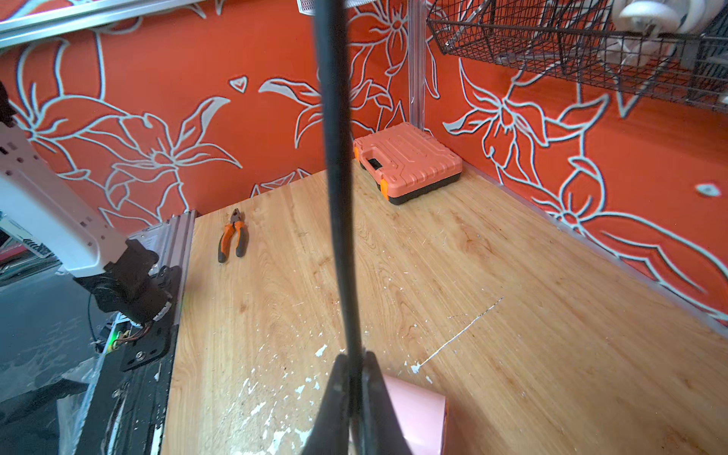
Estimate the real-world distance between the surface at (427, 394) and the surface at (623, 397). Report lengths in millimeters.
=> 234 mm
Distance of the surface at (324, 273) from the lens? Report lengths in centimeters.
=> 49 cm
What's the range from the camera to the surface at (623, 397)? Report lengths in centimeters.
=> 29 cm
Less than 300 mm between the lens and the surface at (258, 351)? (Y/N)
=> N
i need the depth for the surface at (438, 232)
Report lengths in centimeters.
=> 52 cm
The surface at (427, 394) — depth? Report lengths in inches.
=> 11 in
